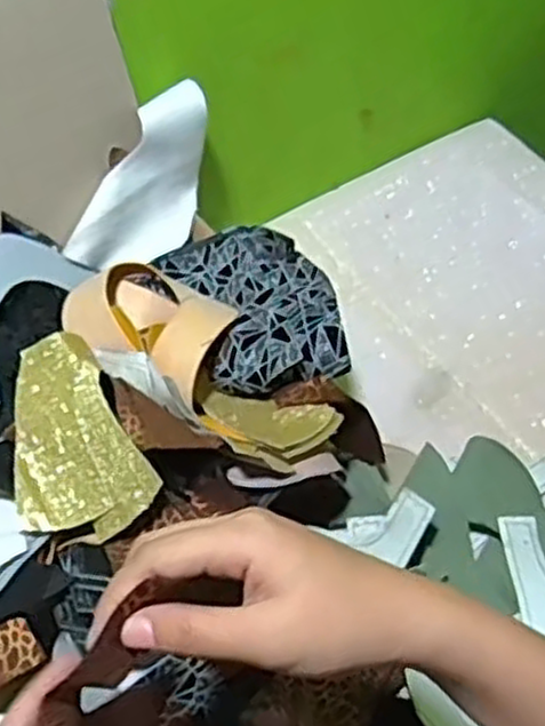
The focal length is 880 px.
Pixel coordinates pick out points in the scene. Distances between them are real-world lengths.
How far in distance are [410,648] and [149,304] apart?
1.125 feet

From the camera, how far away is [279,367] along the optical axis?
0.558 meters

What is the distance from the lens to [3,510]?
0.511m

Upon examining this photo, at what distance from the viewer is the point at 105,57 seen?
1.984 feet

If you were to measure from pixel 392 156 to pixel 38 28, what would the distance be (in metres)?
0.401

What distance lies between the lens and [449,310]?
2.494ft

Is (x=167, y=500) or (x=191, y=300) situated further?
(x=191, y=300)

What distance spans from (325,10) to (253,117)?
0.334ft

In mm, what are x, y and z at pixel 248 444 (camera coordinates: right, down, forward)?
(-14, 50, 539)

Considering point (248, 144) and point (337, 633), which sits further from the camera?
point (248, 144)

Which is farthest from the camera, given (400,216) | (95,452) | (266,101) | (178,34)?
(400,216)

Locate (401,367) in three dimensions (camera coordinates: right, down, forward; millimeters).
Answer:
(108, 4, 724)

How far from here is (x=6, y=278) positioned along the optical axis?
615mm

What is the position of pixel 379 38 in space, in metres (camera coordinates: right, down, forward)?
(0.093, -0.279, 0.759)

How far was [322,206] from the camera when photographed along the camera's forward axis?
0.823m

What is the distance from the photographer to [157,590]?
0.325 m

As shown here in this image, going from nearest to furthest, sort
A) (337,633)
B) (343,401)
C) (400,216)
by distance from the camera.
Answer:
(337,633) → (343,401) → (400,216)

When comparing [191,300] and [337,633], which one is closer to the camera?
[337,633]

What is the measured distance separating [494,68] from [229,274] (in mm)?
430

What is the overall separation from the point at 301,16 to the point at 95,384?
0.364m

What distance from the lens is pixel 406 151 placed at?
879 millimetres

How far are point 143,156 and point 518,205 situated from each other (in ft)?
1.211

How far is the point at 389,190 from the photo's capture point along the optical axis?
84.0 cm
